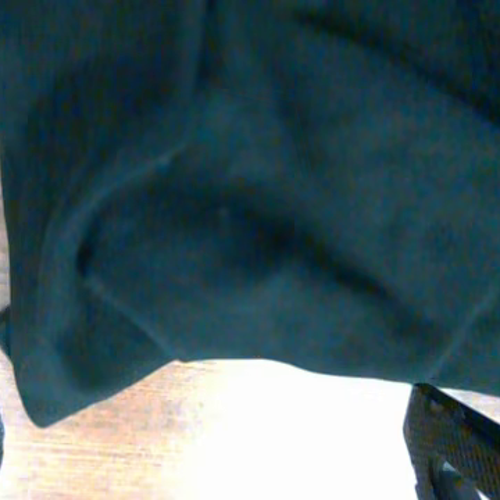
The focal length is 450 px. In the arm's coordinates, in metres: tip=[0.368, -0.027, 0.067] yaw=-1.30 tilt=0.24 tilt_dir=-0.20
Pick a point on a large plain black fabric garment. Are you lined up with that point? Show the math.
Large plain black fabric garment: pixel (327, 182)
Spot straight below the gripper: (182, 295)
Offset right in the picture ≈ 0.053 m
Offset up in the picture ≈ 0.040 m
Picture right, in the arm's axes = (cos(yaw), sin(yaw)) = (cos(-1.30), sin(-1.30)) = (0.267, -0.964)
Picture up, in the arm's axes = (-sin(yaw), cos(yaw)) = (0.964, 0.267)
Move = offset right * picture right + offset up * picture up = 0.053 * (0.267, -0.964) + 0.040 * (0.964, 0.267) = (0.053, -0.040) m
New position = tip + move = (0.368, -0.027) + (0.053, -0.040) = (0.421, -0.067) m
Distance to move = sqrt(0.053^2 + (-0.040)^2) = 0.066 m
Lined up (within 0.02 m)? 0.066 >= 0.02, so no
